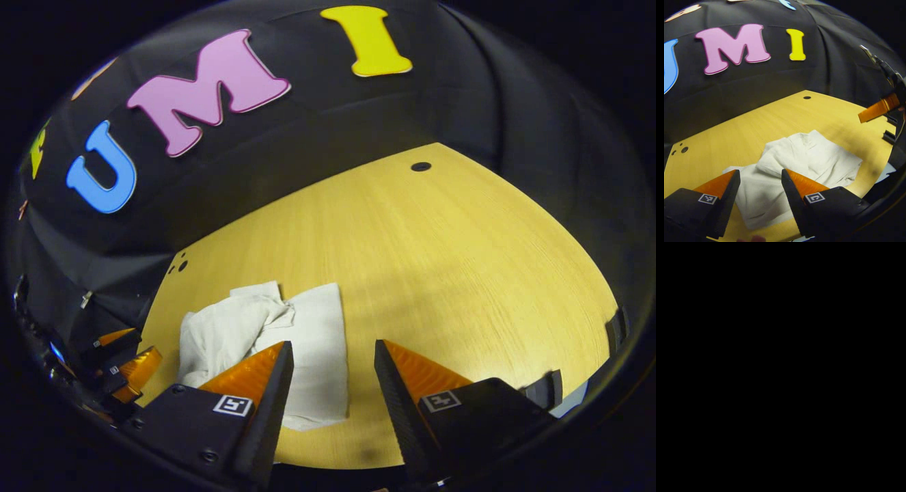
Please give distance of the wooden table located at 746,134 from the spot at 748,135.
About 13 mm
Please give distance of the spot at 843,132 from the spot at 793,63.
About 555 mm
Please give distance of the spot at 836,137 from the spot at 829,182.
About 197 mm
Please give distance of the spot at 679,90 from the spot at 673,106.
About 106 mm
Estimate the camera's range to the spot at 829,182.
About 209 mm
